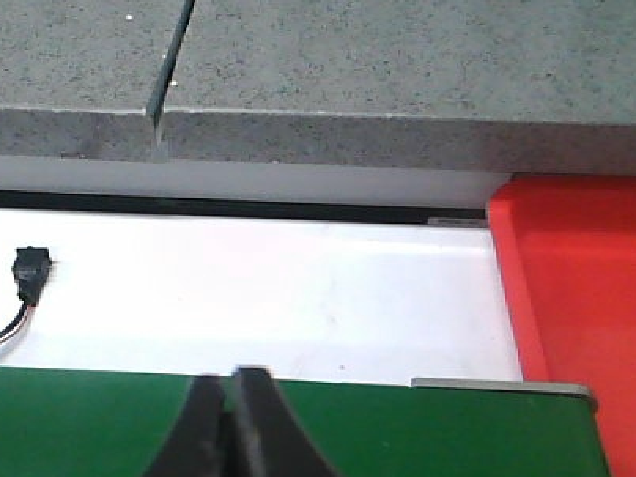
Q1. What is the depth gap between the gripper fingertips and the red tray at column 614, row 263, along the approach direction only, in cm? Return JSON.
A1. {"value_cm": 34.8}

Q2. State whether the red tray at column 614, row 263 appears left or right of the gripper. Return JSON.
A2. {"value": "right"}

